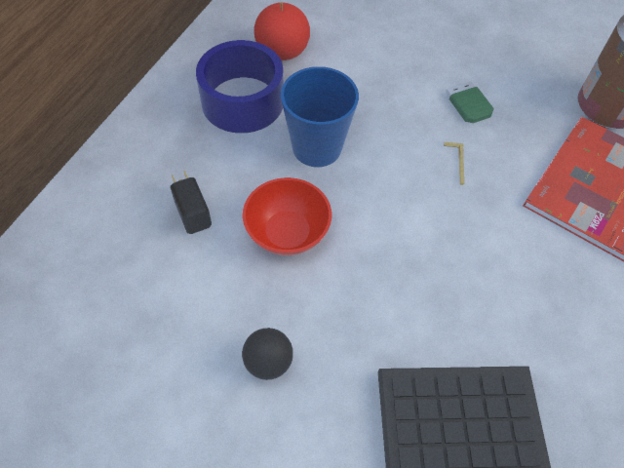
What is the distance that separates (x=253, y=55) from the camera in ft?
2.230

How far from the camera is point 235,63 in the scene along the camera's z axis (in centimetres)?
69.2

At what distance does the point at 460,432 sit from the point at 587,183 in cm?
30.5

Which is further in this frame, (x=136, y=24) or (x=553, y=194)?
(x=136, y=24)

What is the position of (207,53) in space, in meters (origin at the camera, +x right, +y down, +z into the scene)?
(-0.114, -0.197, 0.663)

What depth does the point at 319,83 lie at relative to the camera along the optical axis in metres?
0.623

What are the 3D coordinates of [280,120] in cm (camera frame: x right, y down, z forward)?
(-3.5, -12.7, 67.9)

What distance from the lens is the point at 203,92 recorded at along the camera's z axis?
0.639 meters

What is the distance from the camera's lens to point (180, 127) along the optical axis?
670 mm

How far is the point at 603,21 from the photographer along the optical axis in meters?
0.779

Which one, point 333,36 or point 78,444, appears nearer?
point 78,444

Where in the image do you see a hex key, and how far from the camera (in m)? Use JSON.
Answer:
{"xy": [460, 159], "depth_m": 0.651}

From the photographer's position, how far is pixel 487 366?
0.537 m

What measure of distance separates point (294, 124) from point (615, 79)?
340mm

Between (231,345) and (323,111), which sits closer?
(231,345)

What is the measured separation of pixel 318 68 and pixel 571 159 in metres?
0.286

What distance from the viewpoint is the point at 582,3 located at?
0.797 metres

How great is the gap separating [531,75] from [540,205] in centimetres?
19.6
